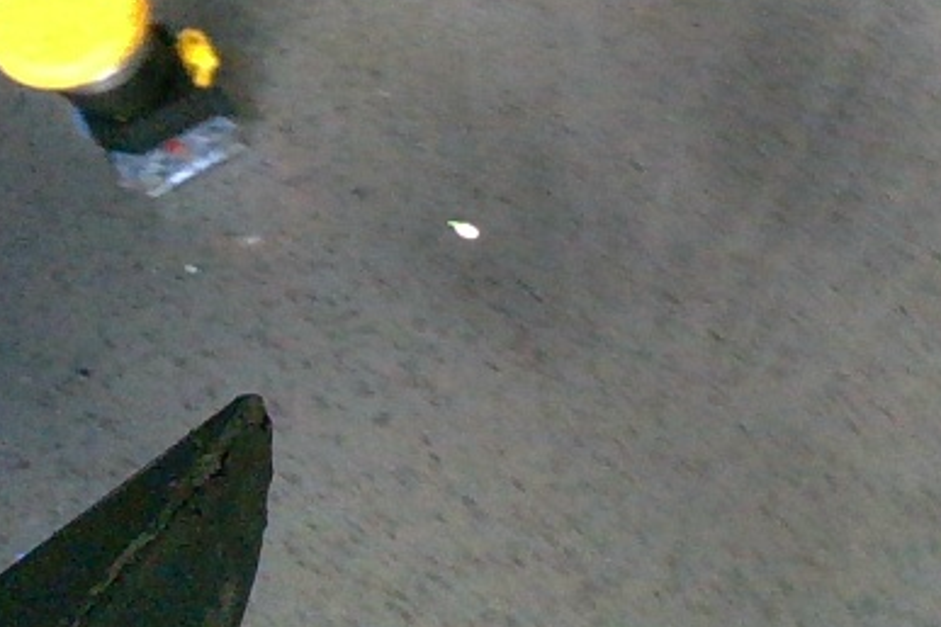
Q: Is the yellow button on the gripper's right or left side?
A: left
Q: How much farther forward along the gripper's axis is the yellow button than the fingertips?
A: 12.8cm
